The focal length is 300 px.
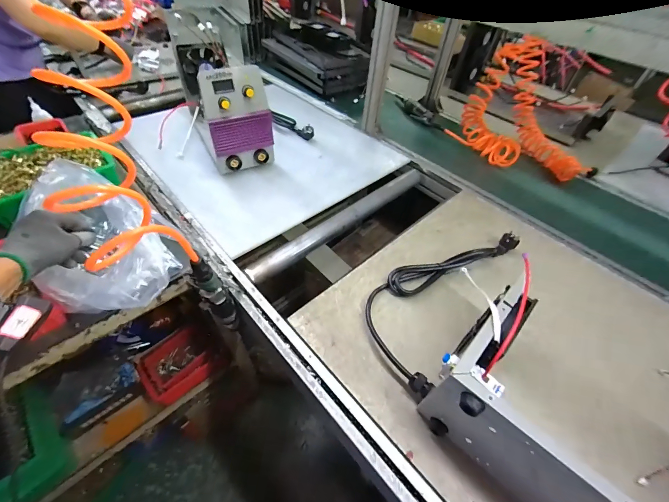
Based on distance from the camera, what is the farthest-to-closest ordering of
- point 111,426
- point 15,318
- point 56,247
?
point 111,426
point 56,247
point 15,318

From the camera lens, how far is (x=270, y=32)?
1.343 meters

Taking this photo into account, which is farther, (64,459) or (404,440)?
(64,459)

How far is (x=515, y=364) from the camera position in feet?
1.655

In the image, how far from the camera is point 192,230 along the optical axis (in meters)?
0.676

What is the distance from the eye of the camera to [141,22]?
5.339 feet

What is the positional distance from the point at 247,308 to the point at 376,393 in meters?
0.265

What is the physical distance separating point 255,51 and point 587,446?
1.676m

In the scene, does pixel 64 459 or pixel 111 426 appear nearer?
pixel 64 459

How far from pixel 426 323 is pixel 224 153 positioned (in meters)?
0.623

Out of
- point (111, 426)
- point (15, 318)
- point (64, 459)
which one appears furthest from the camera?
point (111, 426)

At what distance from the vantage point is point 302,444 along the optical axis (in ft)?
3.551

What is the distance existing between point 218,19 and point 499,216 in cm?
160.7

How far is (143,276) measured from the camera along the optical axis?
1.800ft

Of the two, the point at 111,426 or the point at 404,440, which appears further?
the point at 111,426

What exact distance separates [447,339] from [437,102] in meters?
0.990

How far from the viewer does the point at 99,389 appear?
0.797 meters

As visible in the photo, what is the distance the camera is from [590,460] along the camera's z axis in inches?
17.09

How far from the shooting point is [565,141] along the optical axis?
1.056 meters

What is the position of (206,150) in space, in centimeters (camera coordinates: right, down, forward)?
(-37.2, -29.2, 87.4)

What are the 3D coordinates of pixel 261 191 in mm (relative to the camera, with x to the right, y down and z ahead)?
(-185, -150, 768)

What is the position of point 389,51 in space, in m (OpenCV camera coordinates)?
(0.149, -0.544, 0.822)

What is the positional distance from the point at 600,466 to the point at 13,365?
2.831ft
